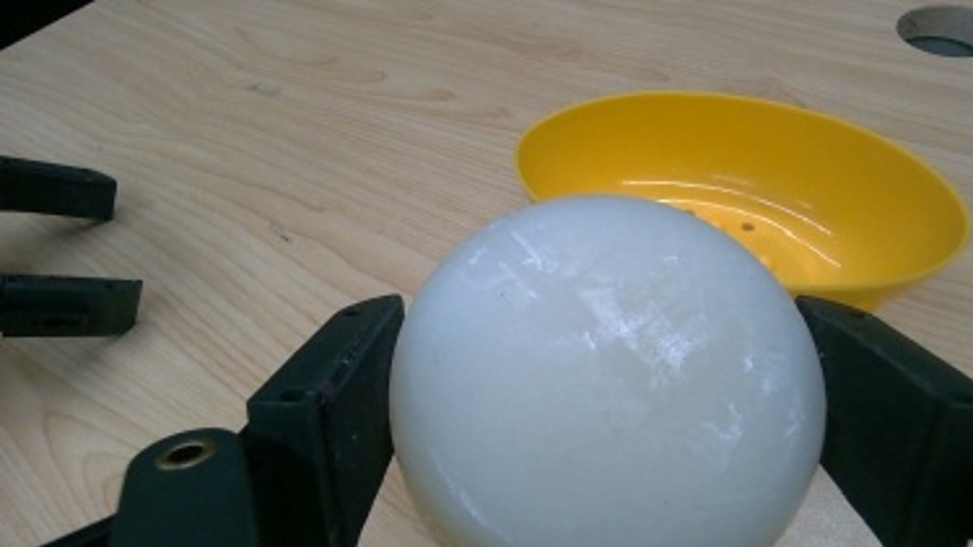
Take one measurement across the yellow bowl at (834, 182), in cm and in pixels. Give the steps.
Real span: about 12.2 cm
Edges: (556, 112), (954, 255)
Span in pixels = sqrt((954 - 556)^2 + (255 - 112)^2) = 423 px
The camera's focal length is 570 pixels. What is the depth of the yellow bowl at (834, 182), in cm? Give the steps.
Distance = focal length * real span / span in pixels = 570 * 12.2 / 423 = 16.4 cm
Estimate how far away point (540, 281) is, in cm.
8.3
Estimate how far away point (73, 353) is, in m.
0.22
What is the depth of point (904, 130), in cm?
24.6
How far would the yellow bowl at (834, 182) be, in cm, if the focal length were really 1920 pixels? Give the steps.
Distance = focal length * real span / span in pixels = 1920 * 12.2 / 423 = 55.4 cm
